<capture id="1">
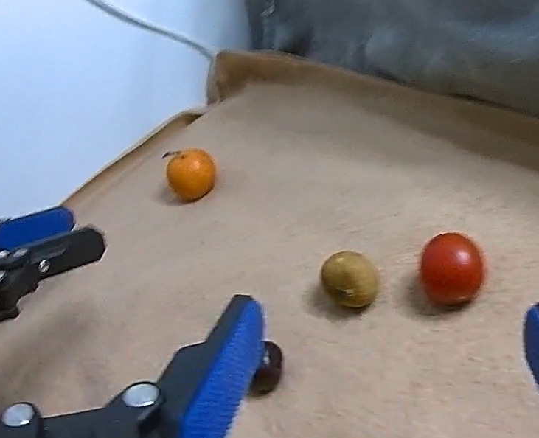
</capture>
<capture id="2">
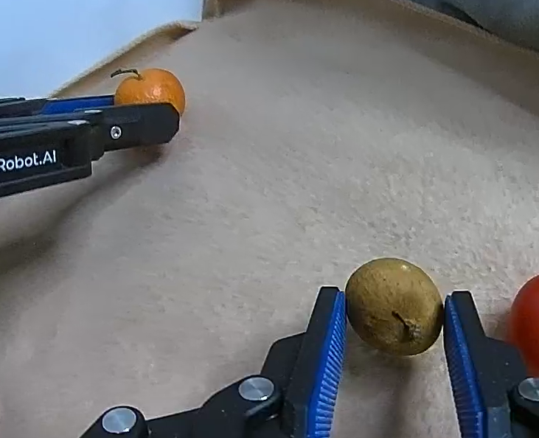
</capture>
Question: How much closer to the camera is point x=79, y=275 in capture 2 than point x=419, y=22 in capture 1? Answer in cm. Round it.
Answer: 7

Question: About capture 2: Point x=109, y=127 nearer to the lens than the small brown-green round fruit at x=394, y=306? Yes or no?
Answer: no

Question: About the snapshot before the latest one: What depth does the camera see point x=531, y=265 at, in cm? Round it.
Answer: 19

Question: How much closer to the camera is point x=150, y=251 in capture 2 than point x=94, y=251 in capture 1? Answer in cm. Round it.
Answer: 4

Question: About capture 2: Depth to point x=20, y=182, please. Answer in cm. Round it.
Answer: 13

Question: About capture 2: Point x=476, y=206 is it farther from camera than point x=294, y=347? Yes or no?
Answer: yes

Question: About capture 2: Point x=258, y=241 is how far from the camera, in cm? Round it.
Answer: 18

